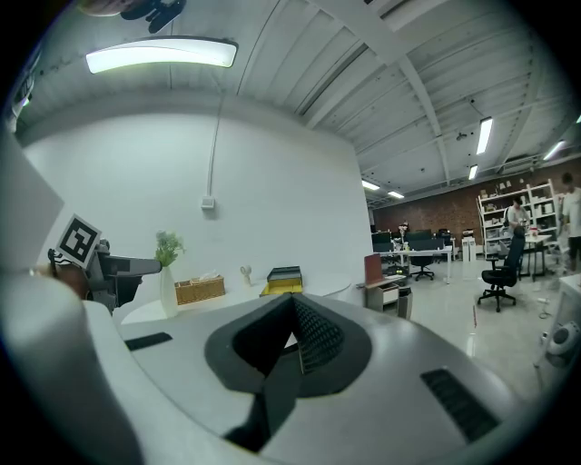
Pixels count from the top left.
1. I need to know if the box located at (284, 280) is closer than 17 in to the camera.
no
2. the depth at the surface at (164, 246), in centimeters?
Estimated at 42.1 cm.
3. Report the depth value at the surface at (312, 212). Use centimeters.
Around 136.6 cm.
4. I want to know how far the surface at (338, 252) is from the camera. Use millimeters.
1473 mm from the camera.
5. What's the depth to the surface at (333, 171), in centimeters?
It's 164.7 cm away.
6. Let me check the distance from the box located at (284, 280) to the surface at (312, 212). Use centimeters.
They're about 78.3 cm apart.
